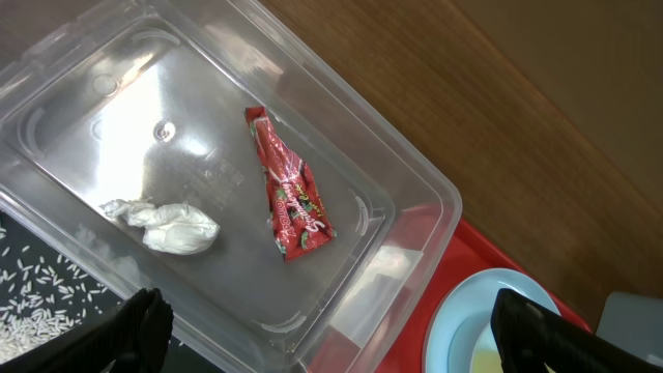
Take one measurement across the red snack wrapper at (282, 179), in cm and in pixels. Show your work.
Physical span ≈ 13.5 cm
Opposite edges: (254, 108), (310, 250)
Span in pixels = sqrt((310 - 254)^2 + (250 - 108)^2) = 153 px
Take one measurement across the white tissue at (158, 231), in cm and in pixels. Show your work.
Physical span ≈ 3.2 cm
Opposite edges: (157, 249), (160, 206)
Span in pixels = sqrt((160 - 157)^2 + (249 - 206)^2) = 43 px
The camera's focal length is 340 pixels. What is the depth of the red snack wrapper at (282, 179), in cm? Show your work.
Depth = focal length * physical span / span in pixels = 340 * 13.5 / 153 = 30.0 cm
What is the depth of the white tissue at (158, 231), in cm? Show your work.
Depth = focal length * physical span / span in pixels = 340 * 3.2 / 43 = 25.3 cm
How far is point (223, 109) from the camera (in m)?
0.304
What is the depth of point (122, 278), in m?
0.237
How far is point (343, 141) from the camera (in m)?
0.303
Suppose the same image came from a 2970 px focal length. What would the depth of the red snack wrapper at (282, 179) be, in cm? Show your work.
Depth = focal length * physical span / span in pixels = 2970 * 13.5 / 153 = 262.1 cm
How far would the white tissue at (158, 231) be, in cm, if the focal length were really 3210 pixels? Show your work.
Depth = focal length * physical span / span in pixels = 3210 * 3.2 / 43 = 238.9 cm
